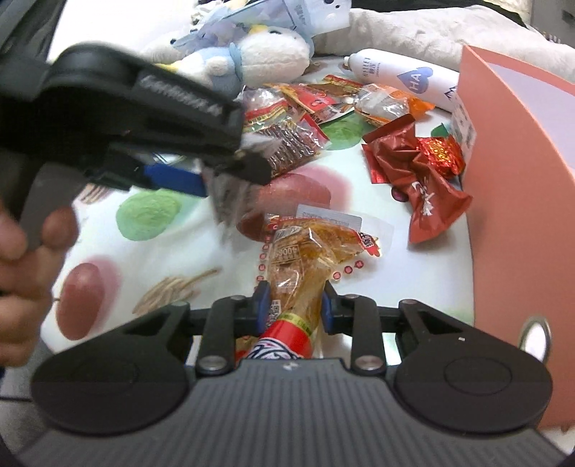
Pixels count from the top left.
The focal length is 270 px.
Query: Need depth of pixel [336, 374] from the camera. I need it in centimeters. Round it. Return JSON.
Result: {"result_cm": 5}
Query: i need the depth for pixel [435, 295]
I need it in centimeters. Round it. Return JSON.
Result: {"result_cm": 16}
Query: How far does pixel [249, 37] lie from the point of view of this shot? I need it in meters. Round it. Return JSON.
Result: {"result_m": 0.32}
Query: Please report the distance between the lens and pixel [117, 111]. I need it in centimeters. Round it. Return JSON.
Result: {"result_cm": 8}
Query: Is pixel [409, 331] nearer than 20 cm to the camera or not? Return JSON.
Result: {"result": true}
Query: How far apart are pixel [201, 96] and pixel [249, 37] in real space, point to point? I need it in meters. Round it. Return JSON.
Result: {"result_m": 0.33}
